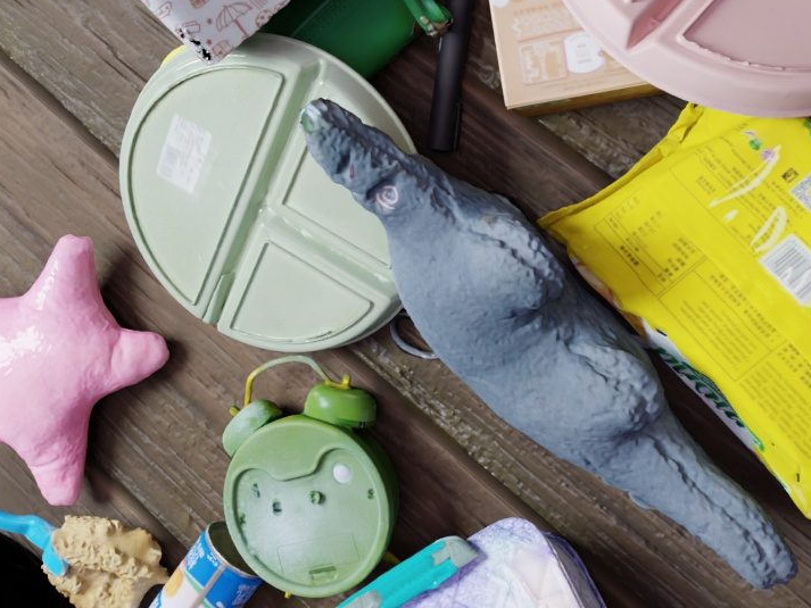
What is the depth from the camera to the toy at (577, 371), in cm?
59.8
